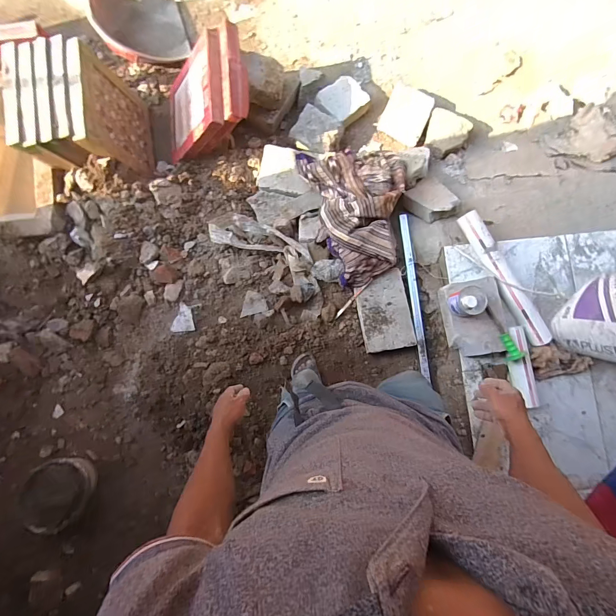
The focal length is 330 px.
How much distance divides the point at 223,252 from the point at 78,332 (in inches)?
25.41

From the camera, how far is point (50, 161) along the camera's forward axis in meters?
1.288

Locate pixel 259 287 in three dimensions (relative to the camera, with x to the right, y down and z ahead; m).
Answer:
(-0.206, -0.087, 1.413)

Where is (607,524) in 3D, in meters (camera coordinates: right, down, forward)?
(1.095, 0.794, 1.224)

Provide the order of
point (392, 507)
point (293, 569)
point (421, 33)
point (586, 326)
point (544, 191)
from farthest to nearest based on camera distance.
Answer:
point (421, 33), point (544, 191), point (586, 326), point (392, 507), point (293, 569)

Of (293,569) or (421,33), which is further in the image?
(421,33)

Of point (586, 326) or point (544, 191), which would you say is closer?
point (586, 326)

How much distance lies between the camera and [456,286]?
3.961 feet

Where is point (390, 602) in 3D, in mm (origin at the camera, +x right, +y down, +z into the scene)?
(39, 138, 157)

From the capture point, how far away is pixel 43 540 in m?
1.147

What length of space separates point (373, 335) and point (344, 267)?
0.286m

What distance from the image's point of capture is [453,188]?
1429 millimetres

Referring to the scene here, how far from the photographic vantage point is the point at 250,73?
4.419 ft

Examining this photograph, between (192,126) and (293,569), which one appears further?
(192,126)

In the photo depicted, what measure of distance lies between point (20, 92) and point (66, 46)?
0.770 feet

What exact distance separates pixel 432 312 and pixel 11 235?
1637 mm

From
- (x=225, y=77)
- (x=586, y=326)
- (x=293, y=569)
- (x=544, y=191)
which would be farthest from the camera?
(x=544, y=191)

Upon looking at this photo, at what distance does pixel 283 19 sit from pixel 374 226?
1.268m

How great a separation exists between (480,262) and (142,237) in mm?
1336

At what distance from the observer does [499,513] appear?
0.235 m

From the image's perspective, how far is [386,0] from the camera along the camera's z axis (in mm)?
1701

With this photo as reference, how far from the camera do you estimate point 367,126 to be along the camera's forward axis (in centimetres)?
157.9

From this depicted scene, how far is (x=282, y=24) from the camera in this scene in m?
1.677
